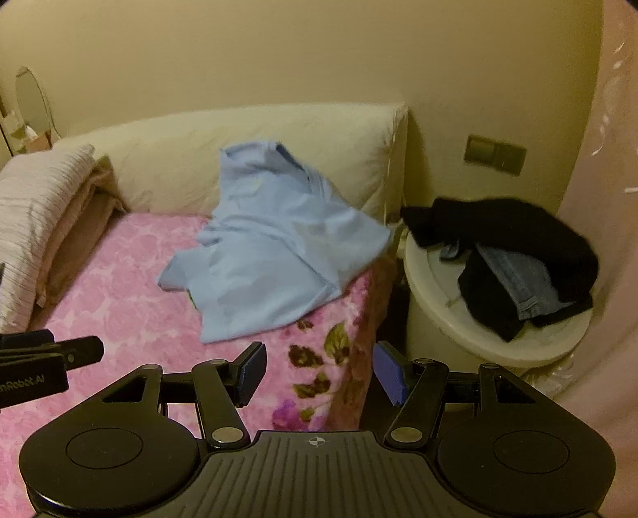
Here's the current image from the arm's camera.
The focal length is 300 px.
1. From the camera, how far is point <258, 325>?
52.8 centimetres
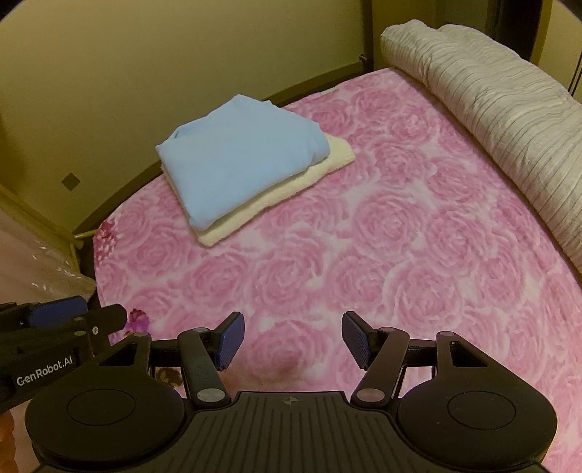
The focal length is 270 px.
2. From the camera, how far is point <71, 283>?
91.4 centimetres
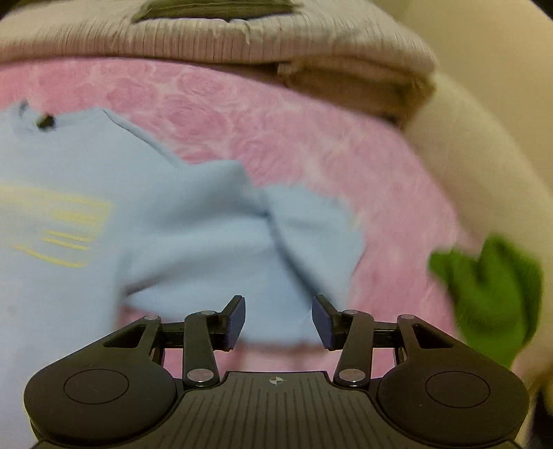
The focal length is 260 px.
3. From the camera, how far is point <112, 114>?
31.3 centimetres
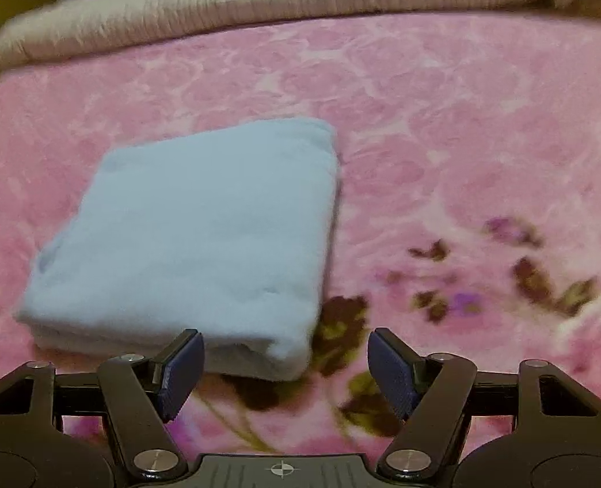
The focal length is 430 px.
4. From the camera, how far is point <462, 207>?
36.4 centimetres
